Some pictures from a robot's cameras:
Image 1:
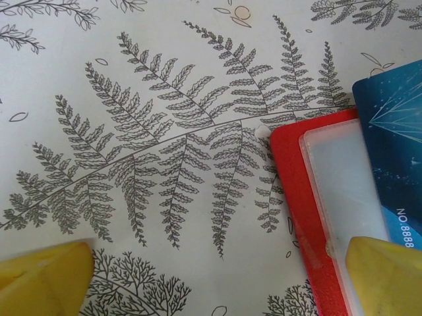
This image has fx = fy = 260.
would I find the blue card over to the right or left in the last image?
right
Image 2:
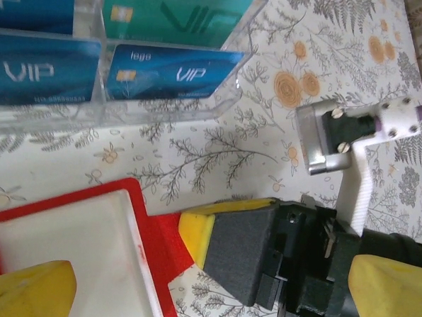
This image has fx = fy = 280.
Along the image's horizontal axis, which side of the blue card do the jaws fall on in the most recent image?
right
